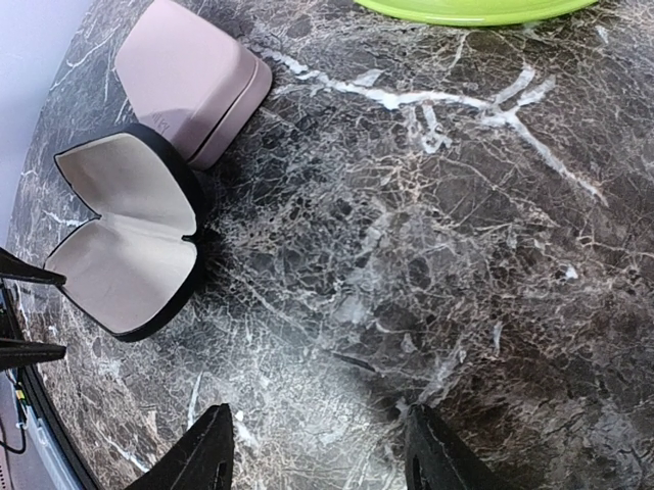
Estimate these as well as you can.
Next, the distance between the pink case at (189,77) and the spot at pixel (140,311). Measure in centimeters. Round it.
11
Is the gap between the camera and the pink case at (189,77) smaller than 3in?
no
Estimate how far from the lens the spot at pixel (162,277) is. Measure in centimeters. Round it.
15
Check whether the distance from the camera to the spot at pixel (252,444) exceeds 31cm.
no
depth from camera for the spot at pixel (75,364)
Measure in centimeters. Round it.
25
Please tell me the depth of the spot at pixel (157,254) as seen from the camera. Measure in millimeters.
169
